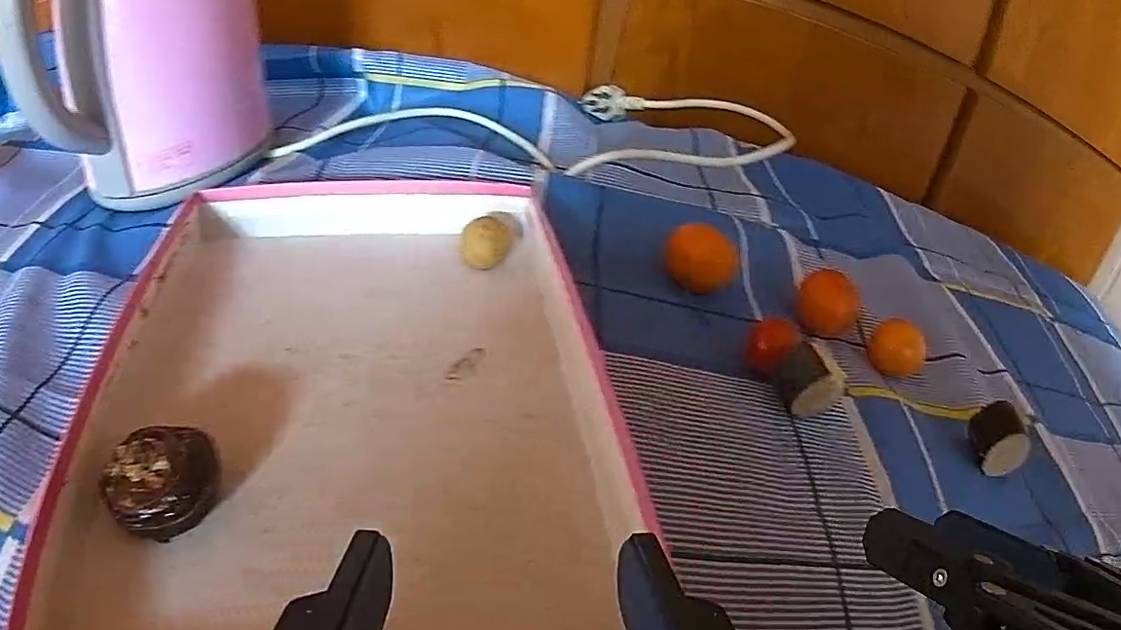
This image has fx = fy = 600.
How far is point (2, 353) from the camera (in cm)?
22.3
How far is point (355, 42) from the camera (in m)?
0.46
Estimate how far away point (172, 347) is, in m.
0.23
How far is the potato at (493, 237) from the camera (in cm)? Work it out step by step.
Actual size ≈ 3.4 cm
Endpoints: (460, 254), (519, 225)
Size in pixels = sqrt((519 - 460)^2 + (254 - 225)^2) = 66 px
Depth = focal length * actual size / size in pixels = 600 * 3.4 / 66 = 30.9 cm
